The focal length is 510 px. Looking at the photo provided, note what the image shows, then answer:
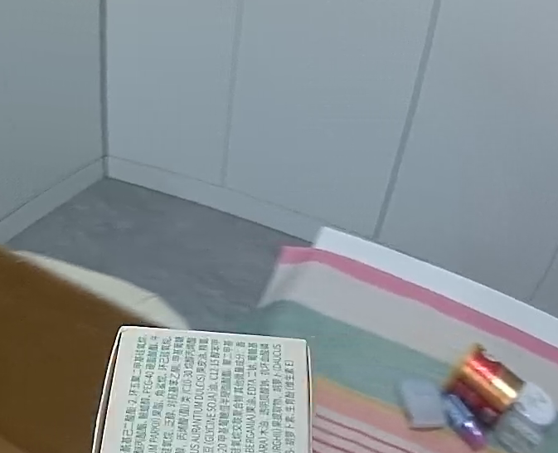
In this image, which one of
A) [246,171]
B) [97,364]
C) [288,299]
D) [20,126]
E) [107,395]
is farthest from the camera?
[246,171]

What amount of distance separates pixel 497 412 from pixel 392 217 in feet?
3.21

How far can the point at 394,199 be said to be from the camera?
133.4 cm

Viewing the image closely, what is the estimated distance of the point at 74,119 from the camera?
1420 mm

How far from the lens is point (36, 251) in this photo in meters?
1.27

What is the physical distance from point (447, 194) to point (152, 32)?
902 mm

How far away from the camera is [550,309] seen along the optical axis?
4.164ft

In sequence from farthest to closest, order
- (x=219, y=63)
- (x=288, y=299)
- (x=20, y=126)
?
(x=219, y=63)
(x=20, y=126)
(x=288, y=299)

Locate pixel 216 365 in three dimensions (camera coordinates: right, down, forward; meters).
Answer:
(-0.013, 0.029, 0.102)

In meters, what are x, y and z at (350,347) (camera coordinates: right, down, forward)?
(0.071, 0.115, 0.485)

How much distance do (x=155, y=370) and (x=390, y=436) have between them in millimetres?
359

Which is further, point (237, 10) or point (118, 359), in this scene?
point (237, 10)

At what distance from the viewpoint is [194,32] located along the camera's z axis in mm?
1320

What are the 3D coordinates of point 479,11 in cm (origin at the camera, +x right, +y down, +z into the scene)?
(46.4, -51.5, 103.5)

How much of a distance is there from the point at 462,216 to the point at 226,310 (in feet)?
2.15

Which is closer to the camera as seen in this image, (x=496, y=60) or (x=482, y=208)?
(x=496, y=60)

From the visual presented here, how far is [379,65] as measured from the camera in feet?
3.91

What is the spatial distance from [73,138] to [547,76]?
50.76 inches

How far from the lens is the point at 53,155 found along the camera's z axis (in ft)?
4.51

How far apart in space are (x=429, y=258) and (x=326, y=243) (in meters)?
0.81

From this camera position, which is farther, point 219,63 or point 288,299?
point 219,63

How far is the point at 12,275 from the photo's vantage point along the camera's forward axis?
0.841 ft

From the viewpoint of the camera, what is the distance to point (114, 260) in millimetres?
1281
